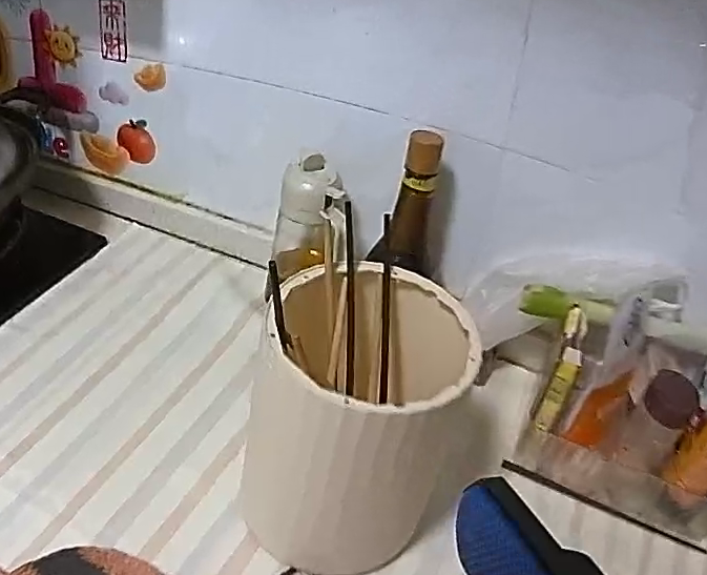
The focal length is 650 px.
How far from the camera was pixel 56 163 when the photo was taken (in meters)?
0.858

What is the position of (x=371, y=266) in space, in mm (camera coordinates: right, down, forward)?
(14, -15, 481)

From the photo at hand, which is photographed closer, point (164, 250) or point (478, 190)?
point (478, 190)

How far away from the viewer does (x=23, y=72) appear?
79.0cm

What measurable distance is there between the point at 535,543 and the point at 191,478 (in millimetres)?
487

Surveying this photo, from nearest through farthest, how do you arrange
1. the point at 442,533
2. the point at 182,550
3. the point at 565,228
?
1. the point at 182,550
2. the point at 442,533
3. the point at 565,228

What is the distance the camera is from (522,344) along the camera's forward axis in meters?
0.708

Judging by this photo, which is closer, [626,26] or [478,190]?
[626,26]

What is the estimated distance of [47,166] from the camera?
0.856 metres

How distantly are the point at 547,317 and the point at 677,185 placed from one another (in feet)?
0.598

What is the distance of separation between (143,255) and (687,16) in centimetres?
67.1

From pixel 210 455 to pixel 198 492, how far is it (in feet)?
0.141

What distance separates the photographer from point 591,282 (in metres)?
0.609

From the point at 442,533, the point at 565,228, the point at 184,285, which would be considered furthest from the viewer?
the point at 184,285

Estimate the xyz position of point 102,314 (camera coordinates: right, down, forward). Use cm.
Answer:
(-27.8, 3.1, 68.0)

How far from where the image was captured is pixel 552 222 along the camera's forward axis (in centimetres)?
63.7

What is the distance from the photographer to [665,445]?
0.551 m

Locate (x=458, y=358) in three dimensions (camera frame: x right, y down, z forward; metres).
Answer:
(0.074, 0.049, 0.445)

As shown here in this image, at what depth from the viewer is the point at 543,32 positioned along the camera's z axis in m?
0.541

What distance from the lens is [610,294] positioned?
1.963 ft

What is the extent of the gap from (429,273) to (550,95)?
0.725ft

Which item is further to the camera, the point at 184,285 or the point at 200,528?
the point at 184,285

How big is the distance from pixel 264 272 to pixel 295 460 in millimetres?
404
